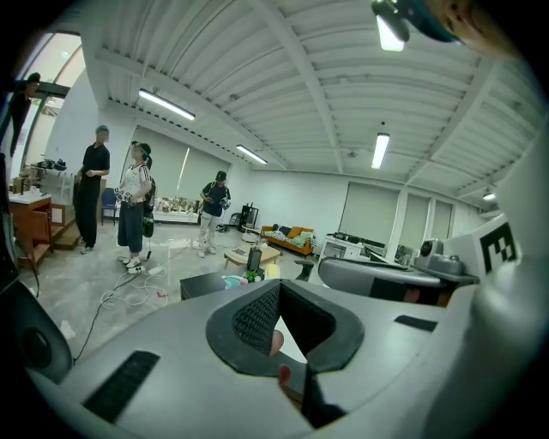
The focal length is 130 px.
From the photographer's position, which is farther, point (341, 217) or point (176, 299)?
point (341, 217)

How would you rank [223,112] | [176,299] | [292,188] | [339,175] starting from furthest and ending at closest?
1. [292,188]
2. [339,175]
3. [223,112]
4. [176,299]

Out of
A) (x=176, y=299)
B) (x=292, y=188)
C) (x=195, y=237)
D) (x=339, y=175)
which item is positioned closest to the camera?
(x=176, y=299)

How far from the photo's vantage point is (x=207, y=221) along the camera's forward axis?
7.258 ft

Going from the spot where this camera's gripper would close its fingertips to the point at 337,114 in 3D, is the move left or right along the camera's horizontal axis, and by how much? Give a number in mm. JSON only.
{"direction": "right", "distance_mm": 944}

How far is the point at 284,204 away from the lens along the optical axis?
4.402 metres

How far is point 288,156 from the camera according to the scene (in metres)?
3.735

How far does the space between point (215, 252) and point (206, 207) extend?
95.2cm

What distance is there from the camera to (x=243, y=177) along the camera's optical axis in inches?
200.48

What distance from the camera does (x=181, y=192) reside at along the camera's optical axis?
3.513m

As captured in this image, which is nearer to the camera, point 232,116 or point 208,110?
point 208,110

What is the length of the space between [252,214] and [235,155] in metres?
2.373

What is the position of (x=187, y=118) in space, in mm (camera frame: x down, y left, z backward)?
(-2404, 2140, -2297)

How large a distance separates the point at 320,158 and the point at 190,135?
3.862 metres

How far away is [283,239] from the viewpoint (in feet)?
12.117

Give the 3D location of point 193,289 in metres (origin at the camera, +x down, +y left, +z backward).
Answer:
(0.290, 0.335, -0.434)

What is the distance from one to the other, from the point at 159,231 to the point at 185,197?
157.7cm

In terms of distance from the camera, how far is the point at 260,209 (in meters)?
4.835

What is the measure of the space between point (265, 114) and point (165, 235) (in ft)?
10.891

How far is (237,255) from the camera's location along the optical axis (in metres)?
1.525

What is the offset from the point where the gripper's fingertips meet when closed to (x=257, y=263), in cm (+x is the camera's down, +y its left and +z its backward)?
(21.7, 11.7, -62.9)

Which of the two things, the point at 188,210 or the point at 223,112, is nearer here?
the point at 223,112

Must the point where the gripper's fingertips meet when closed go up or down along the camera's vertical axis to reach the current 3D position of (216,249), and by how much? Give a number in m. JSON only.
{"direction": "down", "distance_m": 0.619}

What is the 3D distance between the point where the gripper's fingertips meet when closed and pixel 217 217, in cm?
246.2

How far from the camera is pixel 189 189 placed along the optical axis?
3.693 metres

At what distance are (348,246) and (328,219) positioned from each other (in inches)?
41.53

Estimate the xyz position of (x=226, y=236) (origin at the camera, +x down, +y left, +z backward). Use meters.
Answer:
(0.531, 1.471, -3.636)
